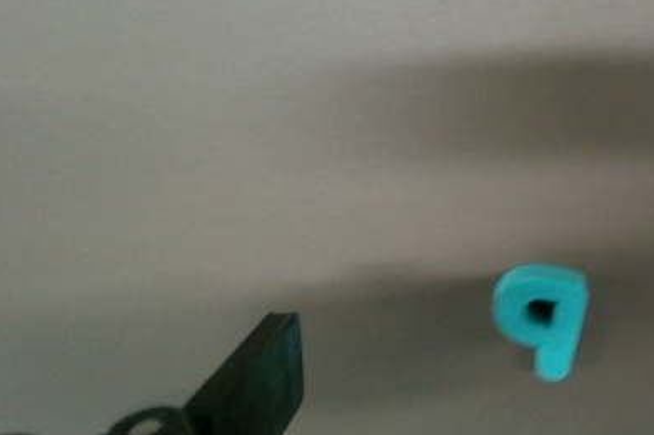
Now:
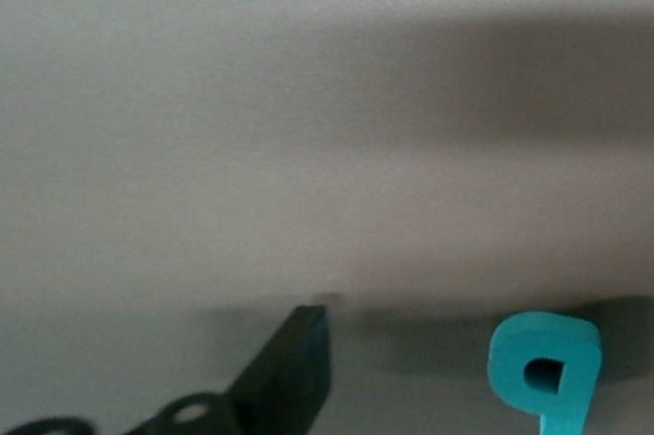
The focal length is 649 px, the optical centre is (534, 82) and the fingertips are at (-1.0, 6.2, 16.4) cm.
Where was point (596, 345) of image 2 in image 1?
[584, 286]
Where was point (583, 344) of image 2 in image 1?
[573, 286]
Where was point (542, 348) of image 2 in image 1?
[539, 292]
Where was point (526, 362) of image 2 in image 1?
[525, 304]
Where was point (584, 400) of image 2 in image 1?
[575, 331]
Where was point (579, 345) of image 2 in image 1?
[571, 287]
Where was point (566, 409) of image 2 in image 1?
[559, 340]
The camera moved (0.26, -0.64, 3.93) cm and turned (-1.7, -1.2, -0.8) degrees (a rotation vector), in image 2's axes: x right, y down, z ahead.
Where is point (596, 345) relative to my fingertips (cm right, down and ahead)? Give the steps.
Same point in image 1: (584, 286)
Lens distortion: small
Without the rotation = (584, 286) rotated by (1.7, 1.2, 0.8) degrees = (594, 266)
Disparity in y = 266 − 345 = -79 px
Pixels from centre = 266 − 82 = 184 px
Depth = (focal length × move down − pixels from centre × move ahead) / disparity = (649 × (-0.64) − 184 × 3.93) / (-79) = (-415.36 − 723.12) / (-79) = -1138.48 / (-79) = 14.4 cm
Right of the camera = (x − centre x) × depth / focal length = (596 − 534) × 14.4 / 649 = 1.4 cm
Down from the camera = (y − centre y) × depth / focal length = (345 − 82) × 14.4 / 649 = 5.8 cm
Offset = (right, down, depth) − fingertips = (1.4, 5.8, 14.4) − (-1.0, 6.2, 16.4) = (2.4, -0.4, -2.0) cm
Would closing now pinch that exact spot? maybe
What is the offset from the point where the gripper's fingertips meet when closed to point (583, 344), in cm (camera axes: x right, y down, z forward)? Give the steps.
Same point in image 1: (573, 286)
Lens distortion: small
Without the rotation = (573, 286) rotated by (1.7, 1.2, 0.8) degrees = (584, 266)
Disparity in y = 266 − 344 = -78 px
Pixels from centre = 266 − 82 = 184 px
Depth = (focal length × move down − pixels from centre × move ahead) / disparity = (649 × (-0.64) − 184 × 3.93) / (-78) = (-415.36 − 723.12) / (-78) = -1138.48 / (-78) = 14.6 cm
Right of the camera = (x − centre x) × depth / focal length = (583 − 534) × 14.6 / 649 = 1.1 cm
Down from the camera = (y − centre y) × depth / focal length = (344 − 82) × 14.6 / 649 = 5.9 cm
Offset = (right, down, depth) − fingertips = (1.1, 5.9, 14.6) − (-1.0, 6.2, 16.4) = (2.1, -0.3, -1.8) cm
Would closing now pinch that exact spot? maybe
